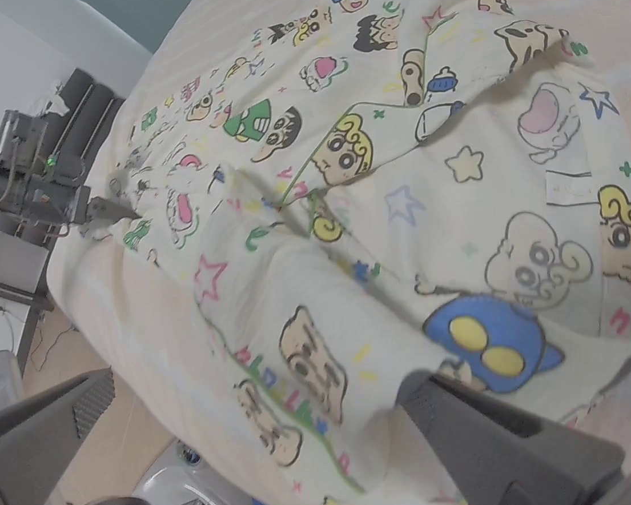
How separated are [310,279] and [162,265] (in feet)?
0.511

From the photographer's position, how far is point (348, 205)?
0.181m

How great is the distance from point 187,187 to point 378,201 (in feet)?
0.540

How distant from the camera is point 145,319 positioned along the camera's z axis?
234mm

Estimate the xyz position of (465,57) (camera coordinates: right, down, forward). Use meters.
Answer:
(0.092, -0.107, 0.146)

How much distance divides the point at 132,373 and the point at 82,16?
2.413 meters

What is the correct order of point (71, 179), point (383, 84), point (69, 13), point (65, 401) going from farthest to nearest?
1. point (69, 13)
2. point (71, 179)
3. point (383, 84)
4. point (65, 401)

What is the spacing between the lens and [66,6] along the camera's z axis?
1.100 meters

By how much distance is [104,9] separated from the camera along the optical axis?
1311 mm

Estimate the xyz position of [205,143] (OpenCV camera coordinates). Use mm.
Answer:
(-105, -107, 262)

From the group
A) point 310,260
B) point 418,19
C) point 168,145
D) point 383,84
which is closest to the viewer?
point 310,260

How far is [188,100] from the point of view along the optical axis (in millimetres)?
352

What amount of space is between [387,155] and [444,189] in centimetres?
3.8

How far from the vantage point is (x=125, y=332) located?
24.0 cm

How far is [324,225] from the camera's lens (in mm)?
169

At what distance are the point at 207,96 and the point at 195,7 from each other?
0.585m

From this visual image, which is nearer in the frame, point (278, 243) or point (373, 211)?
point (278, 243)

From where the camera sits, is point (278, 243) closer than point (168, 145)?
Yes

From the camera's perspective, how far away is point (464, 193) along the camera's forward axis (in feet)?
0.492

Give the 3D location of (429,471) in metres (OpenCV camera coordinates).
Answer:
(0.054, 0.094, 0.114)

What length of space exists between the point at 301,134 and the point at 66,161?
0.936 feet

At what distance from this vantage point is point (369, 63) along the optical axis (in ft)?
0.665

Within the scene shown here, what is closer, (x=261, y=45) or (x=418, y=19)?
(x=418, y=19)
